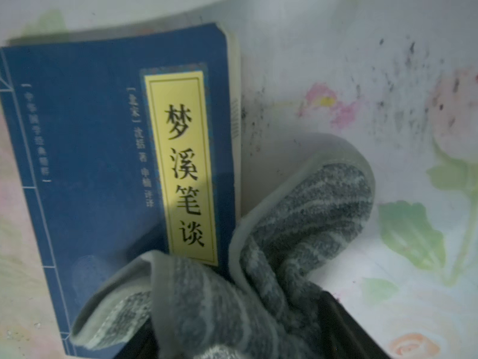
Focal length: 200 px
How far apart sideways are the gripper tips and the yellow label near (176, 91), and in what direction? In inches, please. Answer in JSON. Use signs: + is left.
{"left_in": 1.3}
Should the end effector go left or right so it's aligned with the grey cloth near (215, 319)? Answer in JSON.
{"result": "left"}
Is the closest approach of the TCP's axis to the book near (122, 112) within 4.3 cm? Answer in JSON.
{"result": false}
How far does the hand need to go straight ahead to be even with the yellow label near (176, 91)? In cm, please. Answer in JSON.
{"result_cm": 3.5}
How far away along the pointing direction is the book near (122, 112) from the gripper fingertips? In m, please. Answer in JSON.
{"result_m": 0.039}
